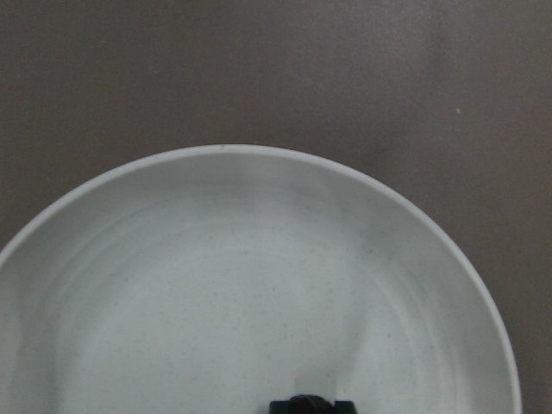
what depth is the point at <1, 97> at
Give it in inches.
6.2 in.
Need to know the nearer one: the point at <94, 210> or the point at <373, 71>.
The point at <94, 210>.
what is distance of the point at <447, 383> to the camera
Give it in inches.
6.2 in.
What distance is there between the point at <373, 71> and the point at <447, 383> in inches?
5.1 in.
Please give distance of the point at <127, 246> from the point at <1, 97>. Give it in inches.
3.1 in.
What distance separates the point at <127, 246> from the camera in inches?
6.0 in.
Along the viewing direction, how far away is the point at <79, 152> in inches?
6.3 in.
